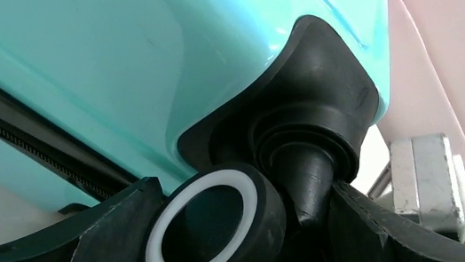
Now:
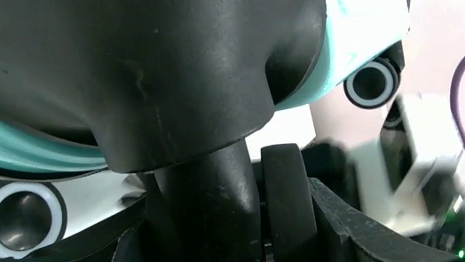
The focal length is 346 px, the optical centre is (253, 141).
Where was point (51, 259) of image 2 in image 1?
on the gripper
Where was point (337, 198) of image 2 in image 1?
on the gripper
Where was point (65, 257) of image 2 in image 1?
on the gripper
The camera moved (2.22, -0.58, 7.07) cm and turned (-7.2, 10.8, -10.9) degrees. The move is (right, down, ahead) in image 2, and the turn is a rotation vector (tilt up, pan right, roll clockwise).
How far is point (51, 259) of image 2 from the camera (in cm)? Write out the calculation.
In image 1: it moves with the camera, so can't triangulate
Estimated depth ≈ 6.3 cm
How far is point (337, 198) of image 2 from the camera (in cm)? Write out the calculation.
In image 1: it moves with the camera, so can't triangulate
Estimated depth ≈ 11.3 cm
